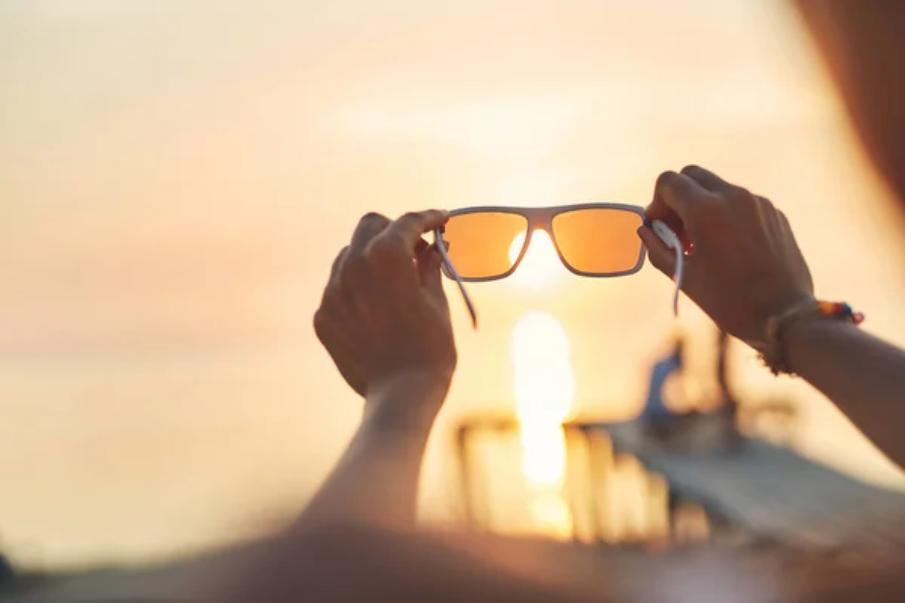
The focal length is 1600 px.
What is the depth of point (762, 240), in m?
0.98
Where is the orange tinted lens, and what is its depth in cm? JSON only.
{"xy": [599, 240], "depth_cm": 113.2}
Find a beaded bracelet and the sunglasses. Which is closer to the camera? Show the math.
Beaded bracelet: at (794, 314), depth ~ 95.8 cm
Sunglasses: at (515, 229), depth ~ 112.8 cm
Compare the depths: 95.8 < 112.8
Answer: beaded bracelet
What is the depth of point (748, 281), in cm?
98.8
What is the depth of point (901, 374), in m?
0.86
